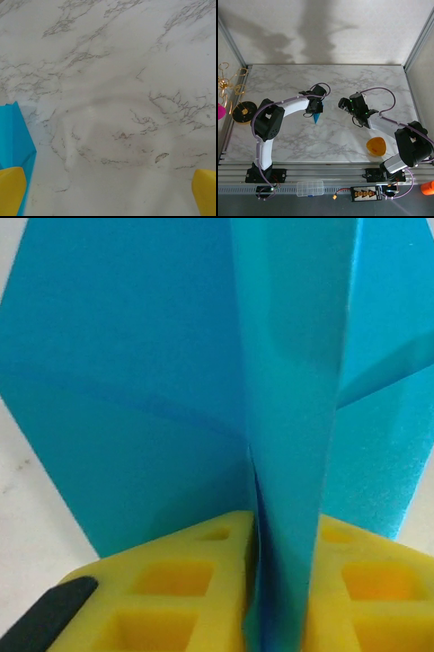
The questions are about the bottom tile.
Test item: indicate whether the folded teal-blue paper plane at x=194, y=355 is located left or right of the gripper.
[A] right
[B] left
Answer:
B
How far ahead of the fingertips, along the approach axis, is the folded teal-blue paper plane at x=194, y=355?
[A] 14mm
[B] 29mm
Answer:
A
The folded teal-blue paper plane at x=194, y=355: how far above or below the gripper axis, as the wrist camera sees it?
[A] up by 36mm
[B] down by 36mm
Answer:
A
